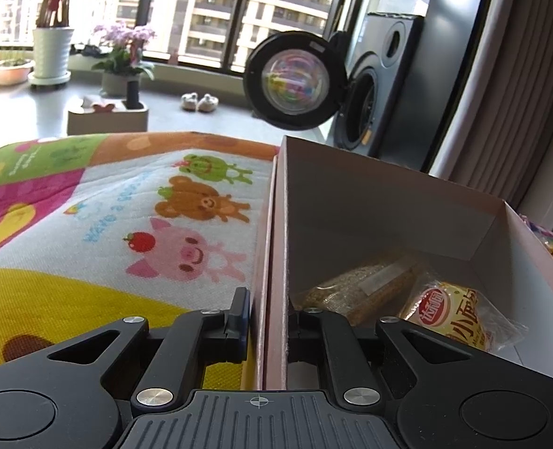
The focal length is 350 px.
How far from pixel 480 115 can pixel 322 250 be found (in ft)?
2.327

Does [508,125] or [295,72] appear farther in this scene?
[295,72]

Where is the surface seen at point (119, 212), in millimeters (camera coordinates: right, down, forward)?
(-106, -8, 220)

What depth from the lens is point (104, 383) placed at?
0.062 metres

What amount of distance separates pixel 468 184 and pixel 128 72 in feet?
6.407

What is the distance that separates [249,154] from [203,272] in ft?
0.580

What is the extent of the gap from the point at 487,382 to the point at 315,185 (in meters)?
0.175

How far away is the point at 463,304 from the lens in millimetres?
156

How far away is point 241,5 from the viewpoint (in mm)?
2056

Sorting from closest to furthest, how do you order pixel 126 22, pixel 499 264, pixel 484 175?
pixel 499 264, pixel 484 175, pixel 126 22

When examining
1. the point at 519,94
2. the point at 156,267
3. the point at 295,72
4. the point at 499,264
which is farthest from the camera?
the point at 295,72

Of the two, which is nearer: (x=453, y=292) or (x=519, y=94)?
(x=453, y=292)

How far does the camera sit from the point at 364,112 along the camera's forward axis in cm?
137.6

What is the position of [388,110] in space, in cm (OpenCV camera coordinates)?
(39.5, -39.3, 113.5)

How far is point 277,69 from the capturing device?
1.590m

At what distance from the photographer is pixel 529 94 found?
657 mm

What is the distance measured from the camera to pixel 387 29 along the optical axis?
46.01 inches

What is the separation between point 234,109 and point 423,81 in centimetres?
149.8

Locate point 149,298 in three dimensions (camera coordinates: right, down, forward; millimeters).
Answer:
(-63, 38, 166)

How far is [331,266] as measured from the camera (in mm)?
217

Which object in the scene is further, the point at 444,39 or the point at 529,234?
the point at 444,39

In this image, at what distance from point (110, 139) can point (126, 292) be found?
270 millimetres

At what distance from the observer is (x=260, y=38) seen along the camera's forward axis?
222.4 centimetres
